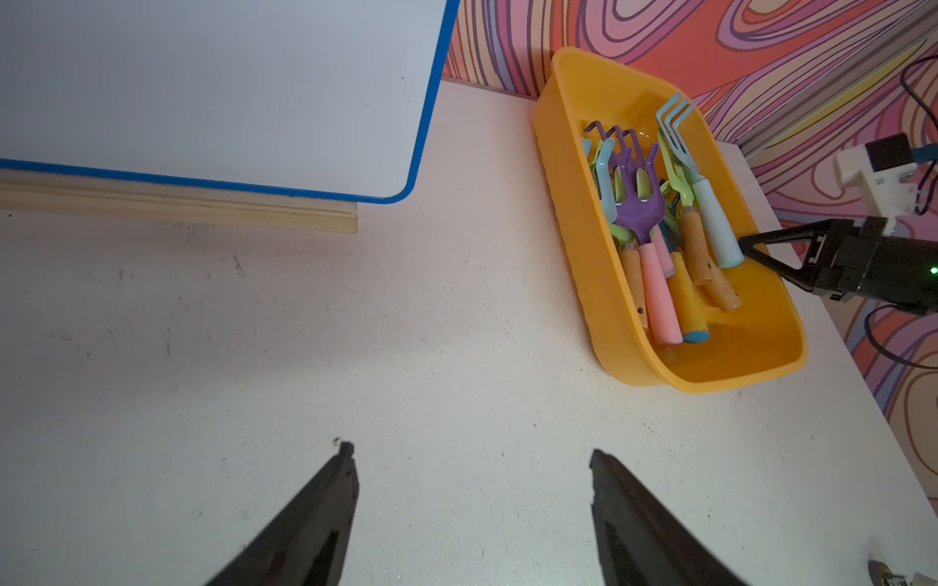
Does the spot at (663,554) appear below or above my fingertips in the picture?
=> below
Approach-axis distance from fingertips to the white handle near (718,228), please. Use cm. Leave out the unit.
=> 31.5
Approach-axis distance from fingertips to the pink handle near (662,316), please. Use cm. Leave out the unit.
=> 22.7
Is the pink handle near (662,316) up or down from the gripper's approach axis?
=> down
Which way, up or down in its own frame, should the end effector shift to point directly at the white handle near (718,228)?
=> down
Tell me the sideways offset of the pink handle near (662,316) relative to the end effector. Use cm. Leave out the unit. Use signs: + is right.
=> 20.0
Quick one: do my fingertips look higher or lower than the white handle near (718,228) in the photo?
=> lower
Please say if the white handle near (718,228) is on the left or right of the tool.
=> right
